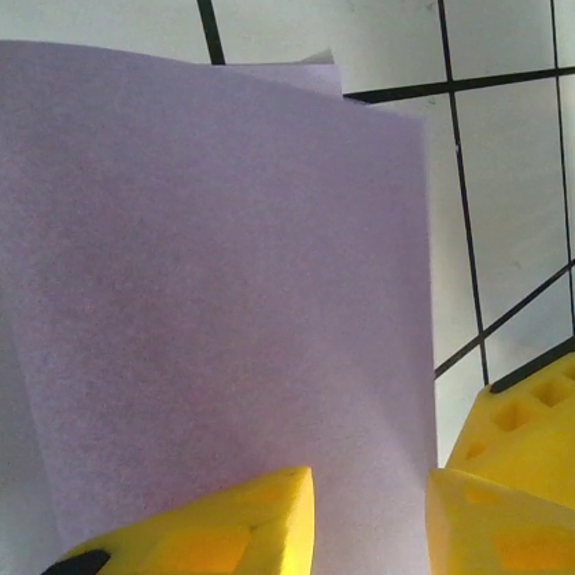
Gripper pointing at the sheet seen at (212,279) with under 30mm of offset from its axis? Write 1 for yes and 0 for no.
0
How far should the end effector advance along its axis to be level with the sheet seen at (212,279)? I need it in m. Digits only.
0.047
